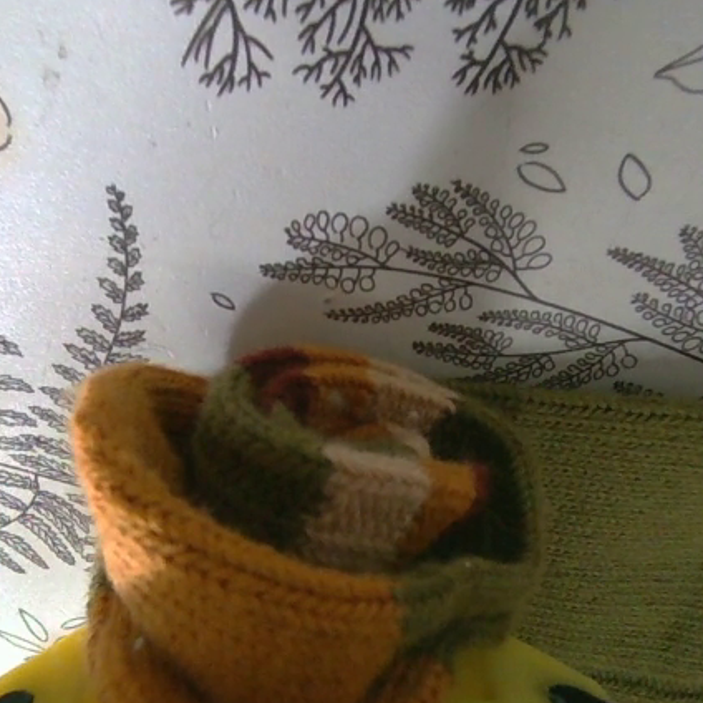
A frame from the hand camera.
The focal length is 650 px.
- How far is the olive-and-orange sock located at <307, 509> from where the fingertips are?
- About 3.5 cm
